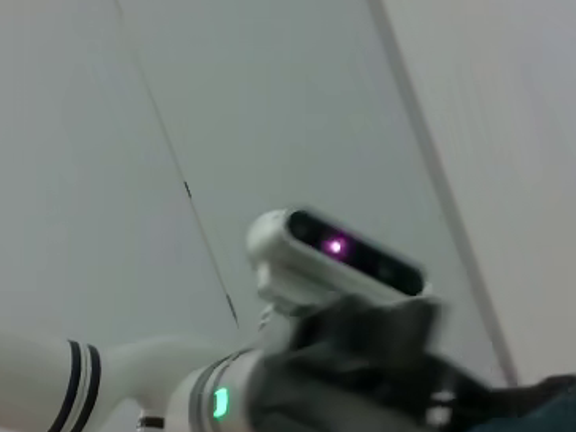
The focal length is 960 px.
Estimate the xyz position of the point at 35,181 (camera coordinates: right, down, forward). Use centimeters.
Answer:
(-39.7, -5.5, 149.6)

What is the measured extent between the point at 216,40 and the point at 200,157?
0.600ft

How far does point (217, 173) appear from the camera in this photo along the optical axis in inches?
59.26

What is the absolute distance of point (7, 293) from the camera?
1496 mm

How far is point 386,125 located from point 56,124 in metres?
0.52

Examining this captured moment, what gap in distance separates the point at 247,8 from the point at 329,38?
5.34 inches

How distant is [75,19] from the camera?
1.49m

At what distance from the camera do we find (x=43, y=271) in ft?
4.92

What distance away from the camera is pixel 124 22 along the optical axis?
149.1cm

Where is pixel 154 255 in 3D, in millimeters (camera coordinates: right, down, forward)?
(-212, 63, 1505)

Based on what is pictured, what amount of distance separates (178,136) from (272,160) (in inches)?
6.06

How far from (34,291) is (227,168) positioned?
36.2cm

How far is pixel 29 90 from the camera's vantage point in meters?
1.49

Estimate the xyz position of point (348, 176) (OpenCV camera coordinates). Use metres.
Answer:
(0.096, -0.062, 1.511)

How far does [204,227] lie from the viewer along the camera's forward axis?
1.51m

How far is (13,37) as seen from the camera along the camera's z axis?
148.6cm

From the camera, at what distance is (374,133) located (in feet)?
4.96

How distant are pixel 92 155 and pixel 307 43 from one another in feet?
1.25
